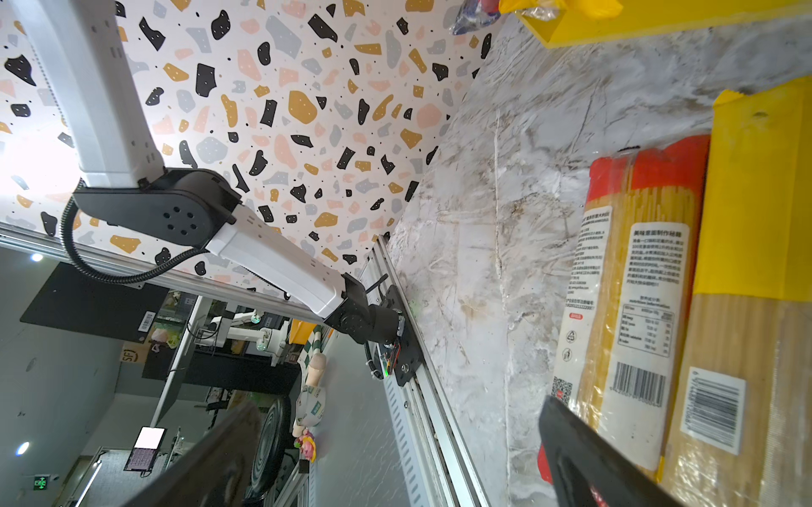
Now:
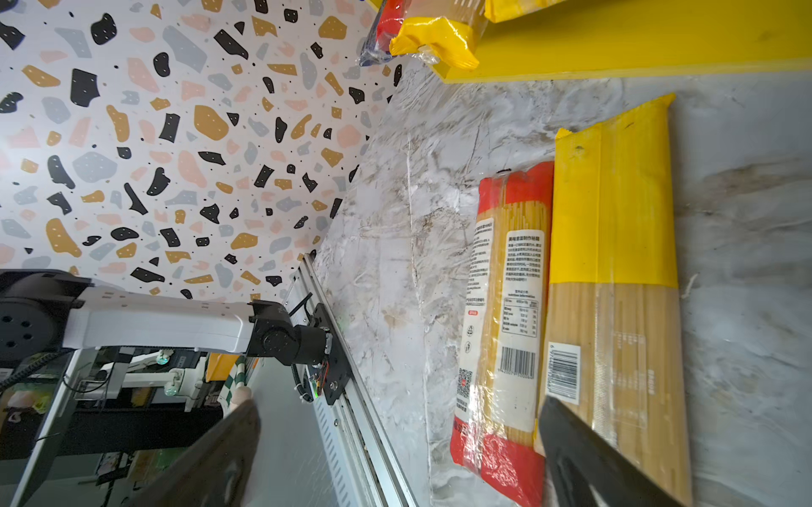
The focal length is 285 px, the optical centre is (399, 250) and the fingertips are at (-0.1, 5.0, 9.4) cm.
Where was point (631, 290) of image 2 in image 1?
out of view
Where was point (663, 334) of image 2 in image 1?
out of view
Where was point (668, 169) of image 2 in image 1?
out of view
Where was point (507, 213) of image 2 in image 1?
[633, 200]
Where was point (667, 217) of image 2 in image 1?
out of view
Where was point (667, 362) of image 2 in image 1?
out of view
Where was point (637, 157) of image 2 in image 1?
out of view
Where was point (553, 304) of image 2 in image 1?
[700, 319]
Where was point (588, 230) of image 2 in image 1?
[770, 227]
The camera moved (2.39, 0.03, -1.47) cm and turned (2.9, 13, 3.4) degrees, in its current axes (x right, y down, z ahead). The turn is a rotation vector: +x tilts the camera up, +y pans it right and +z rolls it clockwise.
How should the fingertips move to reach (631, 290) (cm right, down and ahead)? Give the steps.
In image 1: out of view, so can't triangulate
Estimated depth: about 20.2 cm
Right of the camera = (x - centre x) * depth / focal length = (631 - 399) * 20.2 / 285 = 16.4 cm
Down from the camera = (y - centre y) * depth / focal length = (290 - 250) * 20.2 / 285 = 2.8 cm
From the fingertips = (right, down, depth) - fingertips = (16.4, 2.8, 20.2) - (-0.1, 5.0, 9.4) = (16.5, -2.2, 10.8) cm
Would closing now pinch that exact spot? no
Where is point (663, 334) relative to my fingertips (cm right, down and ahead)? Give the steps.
In image 1: out of view, so can't triangulate
Estimated depth: about 18.7 cm
Right of the camera: about 17.4 cm
Down from the camera: about 5.2 cm
From the fingertips = (right, down, depth) - fingertips = (17.4, 5.2, 18.7) - (-0.1, 5.0, 9.4) = (17.5, 0.2, 9.3) cm
Would closing now pinch that exact spot? no
